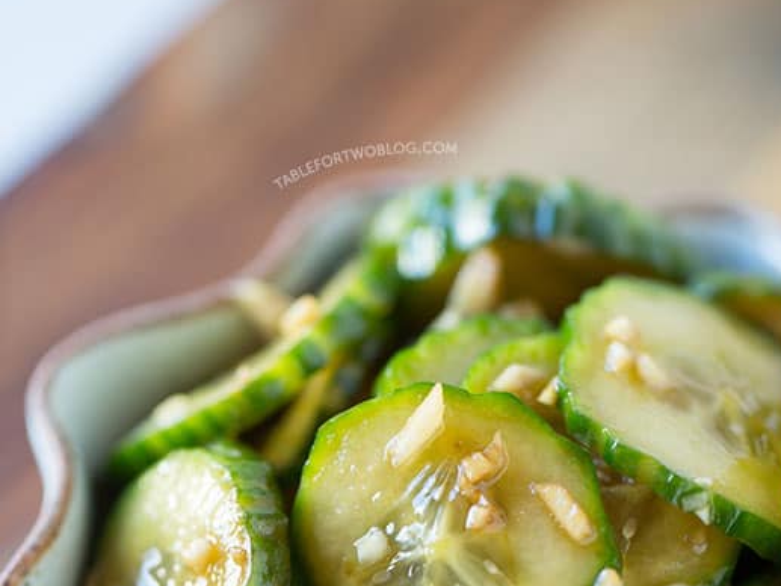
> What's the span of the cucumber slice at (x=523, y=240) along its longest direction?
About 3.7cm.
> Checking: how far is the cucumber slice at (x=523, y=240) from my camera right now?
About 26.4cm.
